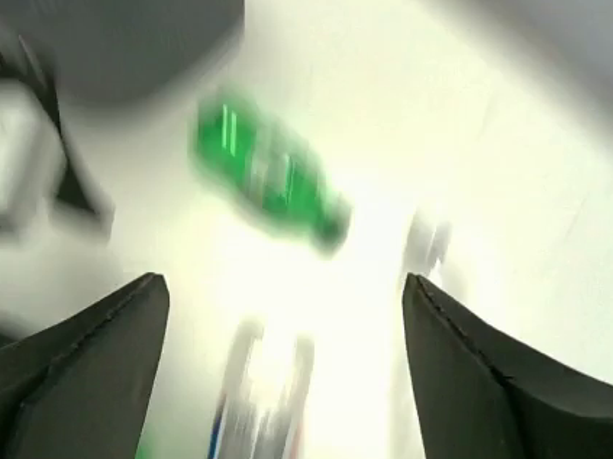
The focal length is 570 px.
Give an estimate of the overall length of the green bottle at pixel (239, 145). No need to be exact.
My estimate is 17 cm.

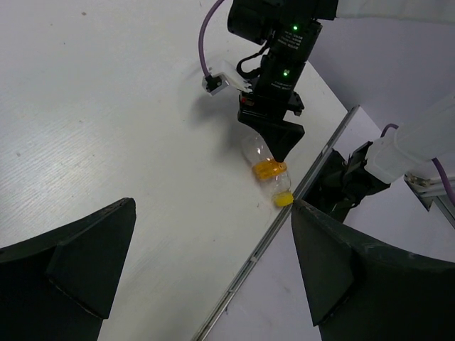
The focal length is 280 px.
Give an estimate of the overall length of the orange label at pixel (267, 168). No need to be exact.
My estimate is 6 cm.

